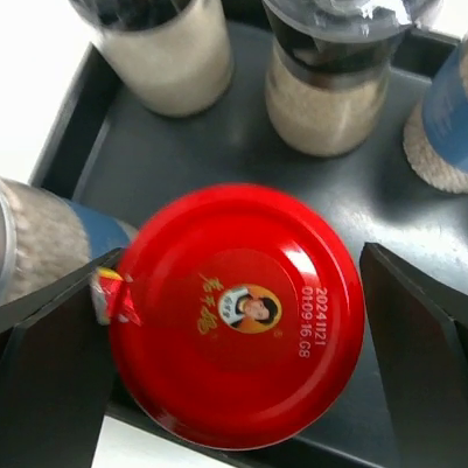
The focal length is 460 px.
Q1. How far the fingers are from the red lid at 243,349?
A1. Close to 4.1 centimetres.

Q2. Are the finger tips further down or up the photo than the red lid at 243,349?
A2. The finger tips are further up in the photo.

